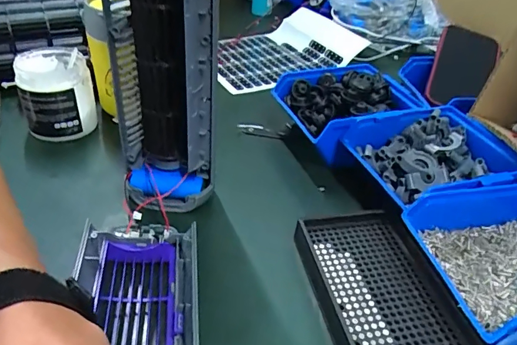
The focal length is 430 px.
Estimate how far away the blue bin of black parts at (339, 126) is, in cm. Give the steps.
Endpoints: (280, 77), (352, 165)
Real size ≈ 12.7 cm
Size in pixels = √((352 − 280)² + (165 − 77)²) = 114 px
Depth = focal length × real size / size in pixels = 430 × 12.7 / 114 = 47.9 cm
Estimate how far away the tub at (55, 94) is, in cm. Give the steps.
Endpoints: (1, 85), (93, 85)
Real size ≈ 10.2 cm
Size in pixels = 93 − 1 = 92 px
Depth = focal length × real size / size in pixels = 430 × 10.2 / 92 = 47.7 cm
